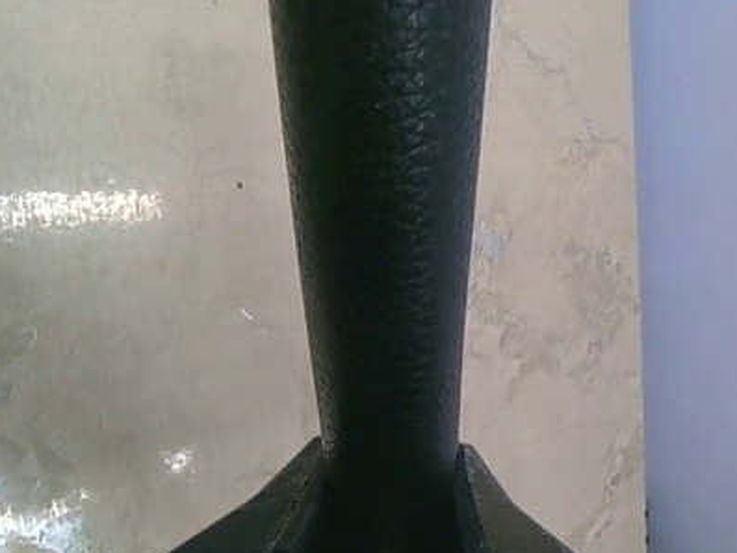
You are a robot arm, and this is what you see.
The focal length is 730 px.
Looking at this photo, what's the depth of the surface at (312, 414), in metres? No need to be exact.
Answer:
around 0.43 m
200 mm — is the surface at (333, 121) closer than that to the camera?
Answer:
yes
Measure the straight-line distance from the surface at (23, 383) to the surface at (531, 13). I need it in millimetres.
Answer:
around 437 mm
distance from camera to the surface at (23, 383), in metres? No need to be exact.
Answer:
around 0.33 m
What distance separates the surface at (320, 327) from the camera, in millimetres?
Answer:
around 106 mm
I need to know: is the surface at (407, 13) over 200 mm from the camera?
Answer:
no
